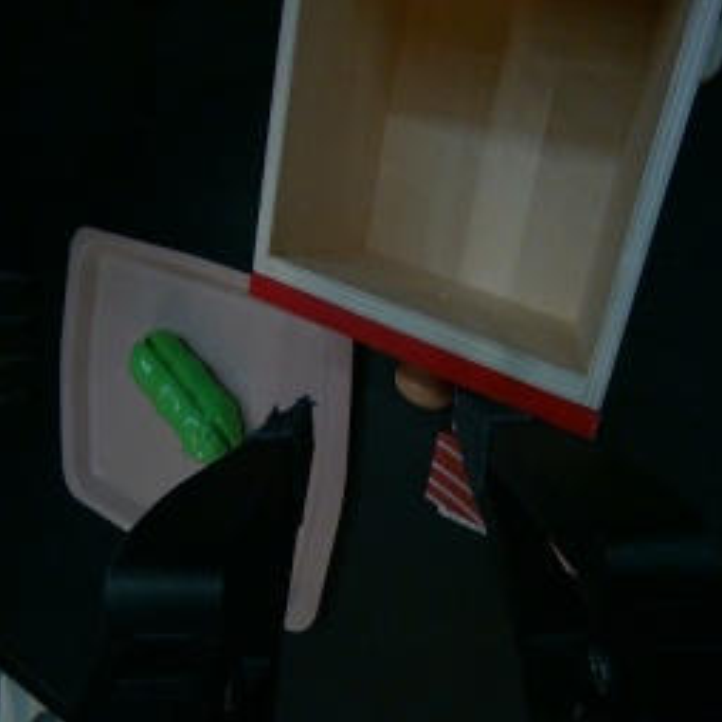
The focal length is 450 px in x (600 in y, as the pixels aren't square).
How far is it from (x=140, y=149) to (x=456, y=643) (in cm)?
29.9

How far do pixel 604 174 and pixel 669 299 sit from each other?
0.046 meters

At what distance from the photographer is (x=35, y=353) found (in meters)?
0.369

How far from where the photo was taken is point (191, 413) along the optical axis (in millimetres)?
259

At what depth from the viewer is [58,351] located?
0.354 m

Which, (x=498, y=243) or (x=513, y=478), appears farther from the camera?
(x=498, y=243)

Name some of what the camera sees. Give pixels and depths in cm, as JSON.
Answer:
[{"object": "pink tray", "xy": [112, 396], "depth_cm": 32.8}, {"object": "red-edged wooden box", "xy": [481, 169], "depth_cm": 20.0}, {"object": "peas", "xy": [183, 393], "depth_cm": 26.3}]

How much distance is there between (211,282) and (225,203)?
0.123ft

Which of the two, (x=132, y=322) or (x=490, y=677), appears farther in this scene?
(x=132, y=322)

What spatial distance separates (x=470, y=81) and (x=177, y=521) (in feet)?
0.606

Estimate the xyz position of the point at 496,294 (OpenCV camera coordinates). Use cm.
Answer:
(6.1, -2.3, 20.1)

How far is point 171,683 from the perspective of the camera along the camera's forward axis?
0.067 meters

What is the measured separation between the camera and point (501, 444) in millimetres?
107

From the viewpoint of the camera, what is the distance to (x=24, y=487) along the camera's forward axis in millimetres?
394

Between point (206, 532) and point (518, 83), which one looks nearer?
point (206, 532)

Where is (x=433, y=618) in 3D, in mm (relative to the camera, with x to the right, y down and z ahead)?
(38, 101, 232)

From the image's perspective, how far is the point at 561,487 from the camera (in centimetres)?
8.4

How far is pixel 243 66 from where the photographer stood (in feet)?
0.836
